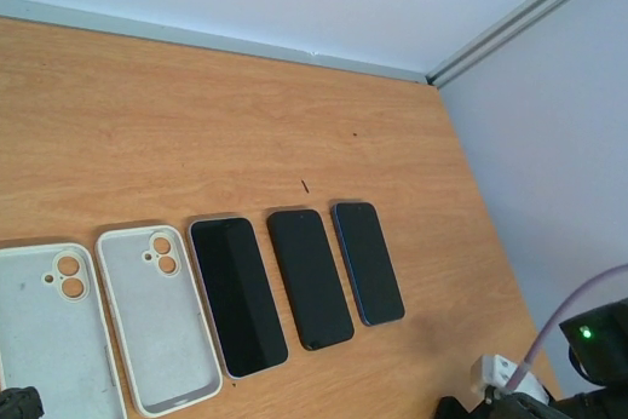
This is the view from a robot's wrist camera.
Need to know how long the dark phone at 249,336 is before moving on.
5.6 inches.
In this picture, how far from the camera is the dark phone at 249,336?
16.9 inches.
